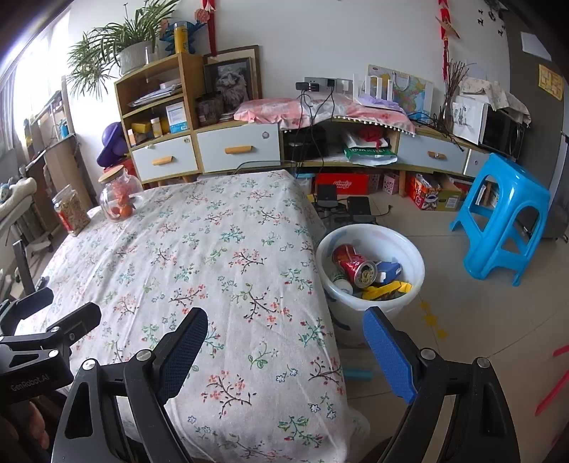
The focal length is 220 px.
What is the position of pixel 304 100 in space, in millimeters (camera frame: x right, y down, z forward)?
(82, -668, 815)

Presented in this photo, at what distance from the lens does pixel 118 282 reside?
1.015 feet

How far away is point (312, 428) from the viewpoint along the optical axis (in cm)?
15.7

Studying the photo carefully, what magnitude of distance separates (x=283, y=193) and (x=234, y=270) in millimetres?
236

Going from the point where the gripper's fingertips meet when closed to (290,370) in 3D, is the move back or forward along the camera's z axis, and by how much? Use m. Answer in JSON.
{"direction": "forward", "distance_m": 0.076}

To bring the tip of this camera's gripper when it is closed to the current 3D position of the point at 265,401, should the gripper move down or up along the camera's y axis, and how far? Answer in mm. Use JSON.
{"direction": "down", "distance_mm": 112}

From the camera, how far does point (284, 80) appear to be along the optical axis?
890 millimetres

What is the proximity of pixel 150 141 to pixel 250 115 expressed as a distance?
0.521 m

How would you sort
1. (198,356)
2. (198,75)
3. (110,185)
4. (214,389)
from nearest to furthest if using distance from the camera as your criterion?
(214,389) → (198,356) → (110,185) → (198,75)

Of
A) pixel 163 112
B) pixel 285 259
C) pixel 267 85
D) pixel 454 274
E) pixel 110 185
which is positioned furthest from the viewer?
pixel 267 85

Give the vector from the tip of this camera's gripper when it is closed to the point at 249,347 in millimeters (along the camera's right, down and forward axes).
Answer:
(-43, 72, 100)

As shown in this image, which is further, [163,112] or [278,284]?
[163,112]

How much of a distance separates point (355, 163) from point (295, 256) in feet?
2.464

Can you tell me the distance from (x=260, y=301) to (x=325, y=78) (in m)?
1.114

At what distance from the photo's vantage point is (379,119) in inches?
31.02

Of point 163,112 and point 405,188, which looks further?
point 405,188

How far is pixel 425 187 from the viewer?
2.994 ft

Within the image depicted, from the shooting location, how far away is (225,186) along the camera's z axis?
536mm

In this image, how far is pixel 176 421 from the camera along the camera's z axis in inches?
6.18

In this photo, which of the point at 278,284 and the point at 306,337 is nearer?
the point at 306,337

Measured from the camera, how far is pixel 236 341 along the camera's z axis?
0.773ft

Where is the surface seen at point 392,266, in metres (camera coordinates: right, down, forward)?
(0.198, 0.030, 0.374)

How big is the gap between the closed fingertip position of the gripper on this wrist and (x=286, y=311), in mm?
139

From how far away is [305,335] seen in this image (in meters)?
0.236

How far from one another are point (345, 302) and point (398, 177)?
1015mm

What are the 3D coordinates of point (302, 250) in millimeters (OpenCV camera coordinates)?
(26, 1, 345)

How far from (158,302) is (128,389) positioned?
0.886ft
